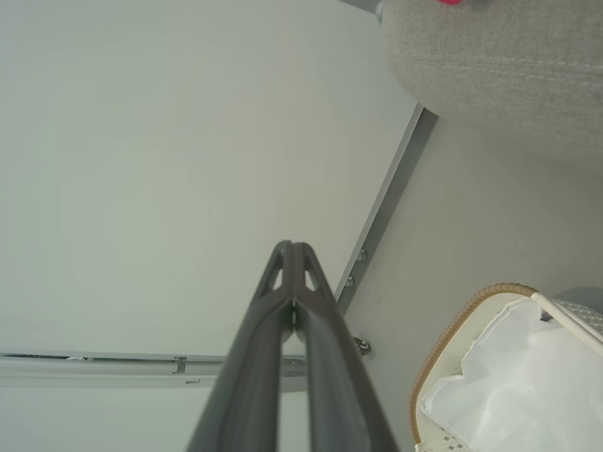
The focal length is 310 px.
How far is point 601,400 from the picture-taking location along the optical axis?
32.4 centimetres

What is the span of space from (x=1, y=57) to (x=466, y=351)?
0.872 metres

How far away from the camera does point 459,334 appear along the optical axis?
41.2 centimetres

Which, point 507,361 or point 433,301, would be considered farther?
point 433,301

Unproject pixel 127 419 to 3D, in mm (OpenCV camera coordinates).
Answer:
(-436, 484, 694)

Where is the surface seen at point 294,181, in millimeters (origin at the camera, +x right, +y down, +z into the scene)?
(-19, -104, 718)

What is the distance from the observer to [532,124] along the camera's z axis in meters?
0.217

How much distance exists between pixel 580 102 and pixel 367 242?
2.547ft

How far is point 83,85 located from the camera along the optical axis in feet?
1.781

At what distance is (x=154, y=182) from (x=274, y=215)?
10.98 inches

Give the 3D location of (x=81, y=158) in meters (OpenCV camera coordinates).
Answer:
(-0.442, -0.137, 0.593)

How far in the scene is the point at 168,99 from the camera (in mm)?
591

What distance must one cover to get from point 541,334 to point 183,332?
83.1cm

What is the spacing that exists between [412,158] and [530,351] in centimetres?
51.2

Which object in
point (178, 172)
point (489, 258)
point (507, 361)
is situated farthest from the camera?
point (178, 172)

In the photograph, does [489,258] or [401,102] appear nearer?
[489,258]

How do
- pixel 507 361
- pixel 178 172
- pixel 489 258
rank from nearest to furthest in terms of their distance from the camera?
pixel 507 361, pixel 489 258, pixel 178 172

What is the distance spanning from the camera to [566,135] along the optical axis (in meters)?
0.195

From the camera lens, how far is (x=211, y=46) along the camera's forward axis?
1.864 ft

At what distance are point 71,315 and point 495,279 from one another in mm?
974

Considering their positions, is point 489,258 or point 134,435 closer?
point 489,258

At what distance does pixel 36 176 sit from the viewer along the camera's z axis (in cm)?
58.0

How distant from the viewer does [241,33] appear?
1.868ft
